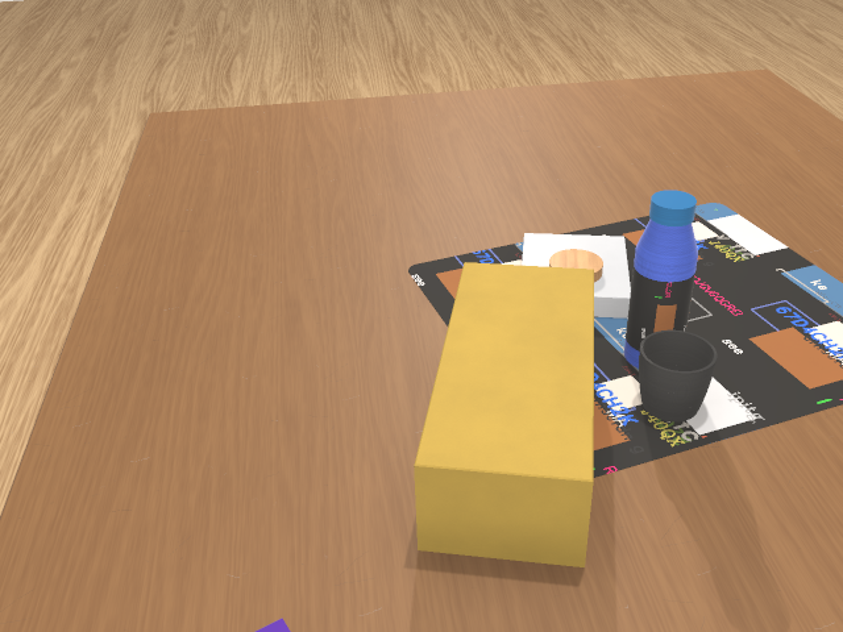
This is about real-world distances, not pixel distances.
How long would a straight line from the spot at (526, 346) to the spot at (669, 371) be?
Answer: 9.7 cm
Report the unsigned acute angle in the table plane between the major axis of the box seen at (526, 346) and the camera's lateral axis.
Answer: 81 deg
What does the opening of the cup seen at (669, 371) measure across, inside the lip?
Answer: 4.6 cm
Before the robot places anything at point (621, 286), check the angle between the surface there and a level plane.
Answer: 0 deg
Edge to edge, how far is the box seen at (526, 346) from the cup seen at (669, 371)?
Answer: 3.2 cm
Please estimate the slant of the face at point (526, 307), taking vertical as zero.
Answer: 90 deg
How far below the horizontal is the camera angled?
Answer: 33 deg
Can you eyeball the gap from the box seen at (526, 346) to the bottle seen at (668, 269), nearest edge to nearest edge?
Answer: 2.7 cm
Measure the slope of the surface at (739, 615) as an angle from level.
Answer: 0 deg
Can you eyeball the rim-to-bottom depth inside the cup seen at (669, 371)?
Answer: 4.1 cm
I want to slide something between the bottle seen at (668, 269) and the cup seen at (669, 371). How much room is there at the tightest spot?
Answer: 1.2 cm
